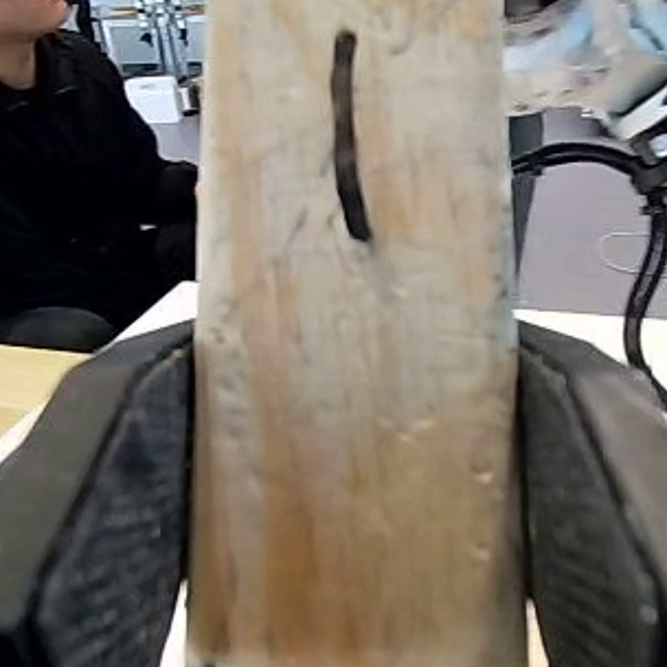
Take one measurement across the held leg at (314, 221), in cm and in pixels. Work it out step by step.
True span ≈ 3.9 cm
Edges: (198, 221), (510, 221)
Span in pixels = 510 - 198 = 312 px
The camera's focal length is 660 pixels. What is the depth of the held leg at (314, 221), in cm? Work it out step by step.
Distance = focal length · true span / span in pixels = 660 · 3.9 / 312 = 8.2 cm
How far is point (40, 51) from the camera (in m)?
0.979
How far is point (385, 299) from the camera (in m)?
0.080
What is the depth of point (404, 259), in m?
0.080
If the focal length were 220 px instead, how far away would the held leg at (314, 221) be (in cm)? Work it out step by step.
Distance = focal length · true span / span in pixels = 220 · 3.9 / 312 = 2.8 cm
